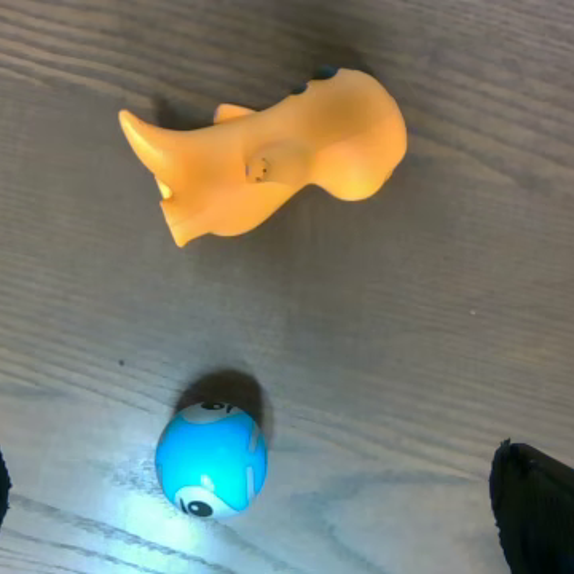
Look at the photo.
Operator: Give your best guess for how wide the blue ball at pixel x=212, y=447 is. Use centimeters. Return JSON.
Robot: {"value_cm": 5.6}
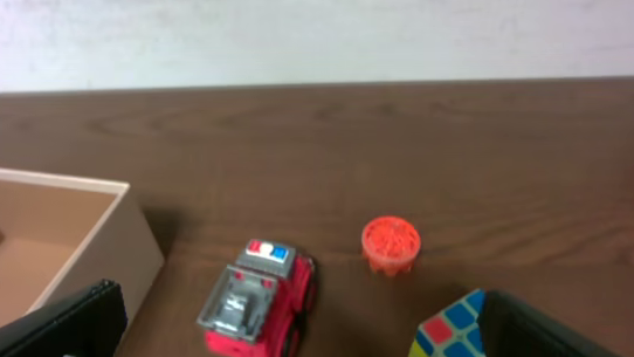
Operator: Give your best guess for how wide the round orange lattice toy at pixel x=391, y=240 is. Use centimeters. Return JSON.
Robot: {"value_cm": 5.0}
